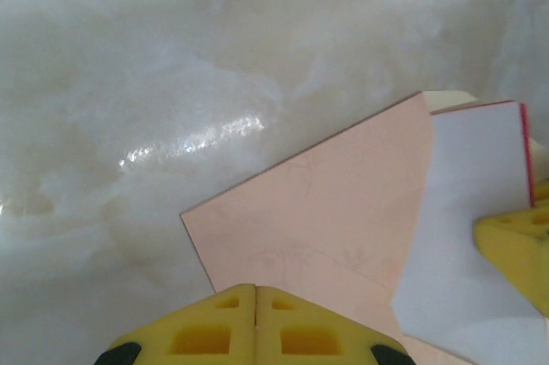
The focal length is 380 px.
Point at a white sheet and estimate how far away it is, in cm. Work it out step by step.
Location: (454, 303)
Edge pixels: (446, 114), (474, 362)
Size in the image = sqrt((474 - 446)**2 + (362 - 114)**2) = 250 px
Physical size ~ 11.9 cm
Depth = focal length * physical size / size in the image = 380 * 11.9 / 250 = 18.1 cm
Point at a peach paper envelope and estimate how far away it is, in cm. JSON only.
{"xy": [319, 228], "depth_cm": 14.0}
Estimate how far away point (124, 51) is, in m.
0.107
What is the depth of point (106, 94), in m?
0.105
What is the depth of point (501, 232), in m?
0.144
